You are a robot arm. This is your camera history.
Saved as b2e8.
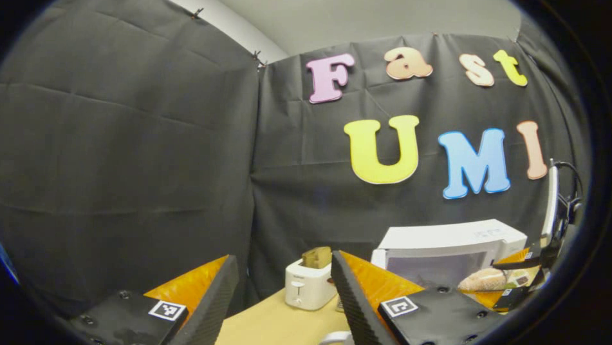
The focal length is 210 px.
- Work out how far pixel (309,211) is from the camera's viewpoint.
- 94.3 centimeters
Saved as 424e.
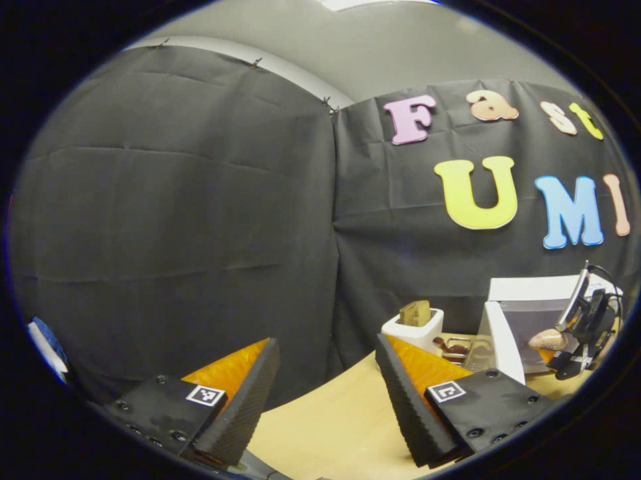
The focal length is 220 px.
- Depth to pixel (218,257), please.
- 61.5 centimeters
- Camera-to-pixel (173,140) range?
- 51.0 centimeters
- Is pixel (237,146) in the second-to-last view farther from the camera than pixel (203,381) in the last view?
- yep
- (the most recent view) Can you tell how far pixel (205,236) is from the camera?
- 59.3 centimeters
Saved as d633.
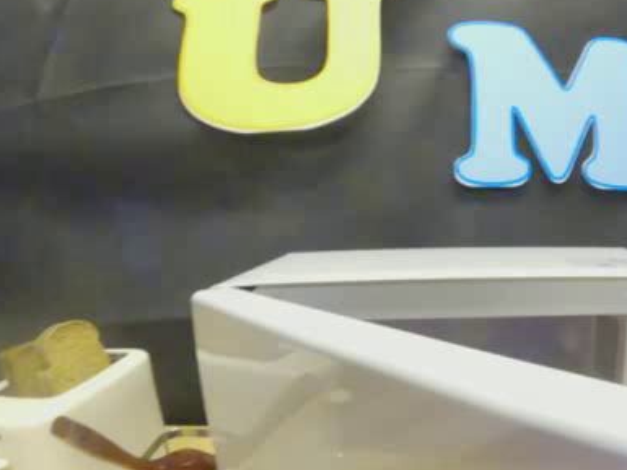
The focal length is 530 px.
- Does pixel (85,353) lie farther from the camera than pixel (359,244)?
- nope
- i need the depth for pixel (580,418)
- 10.6 centimeters
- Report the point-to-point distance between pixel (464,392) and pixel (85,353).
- 46.4 centimeters
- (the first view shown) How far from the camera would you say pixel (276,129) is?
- 108.4 centimeters
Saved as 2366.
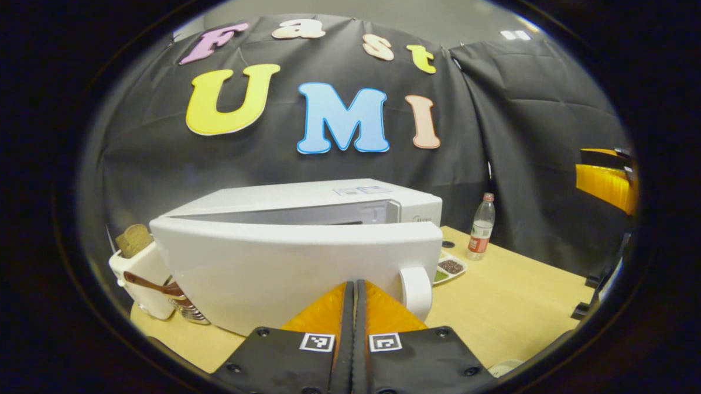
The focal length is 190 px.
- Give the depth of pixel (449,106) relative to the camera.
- 83.7 centimeters
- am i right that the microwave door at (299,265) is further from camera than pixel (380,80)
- nope
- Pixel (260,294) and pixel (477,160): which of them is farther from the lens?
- pixel (477,160)
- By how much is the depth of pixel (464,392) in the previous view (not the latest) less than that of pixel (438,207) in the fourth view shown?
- 12.1 centimeters
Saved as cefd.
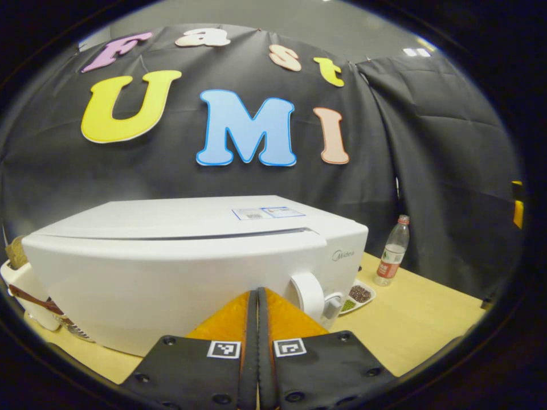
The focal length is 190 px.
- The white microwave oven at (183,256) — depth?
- 11.1 centimeters
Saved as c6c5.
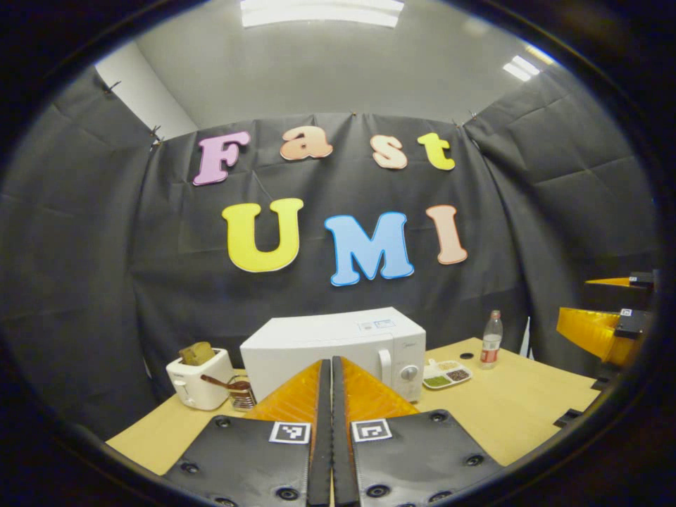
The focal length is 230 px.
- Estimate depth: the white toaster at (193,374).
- 42.1 centimeters
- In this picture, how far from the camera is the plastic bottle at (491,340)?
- 54.5 centimeters
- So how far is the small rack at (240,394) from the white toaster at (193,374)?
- 14.2 centimeters
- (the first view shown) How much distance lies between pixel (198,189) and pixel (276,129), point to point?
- 55.2 centimeters
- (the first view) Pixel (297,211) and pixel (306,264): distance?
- 38.2 centimeters
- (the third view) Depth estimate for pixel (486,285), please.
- 33.5 centimeters
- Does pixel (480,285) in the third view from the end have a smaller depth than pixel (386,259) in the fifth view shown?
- yep
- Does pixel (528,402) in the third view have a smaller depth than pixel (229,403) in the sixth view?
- yep
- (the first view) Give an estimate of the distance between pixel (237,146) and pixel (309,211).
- 51.1 centimeters
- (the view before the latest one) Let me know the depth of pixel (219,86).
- 49.1 centimeters
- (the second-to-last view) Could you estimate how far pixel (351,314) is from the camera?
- 32.5 centimeters
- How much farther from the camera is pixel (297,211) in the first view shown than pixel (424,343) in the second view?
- 53.9 centimeters
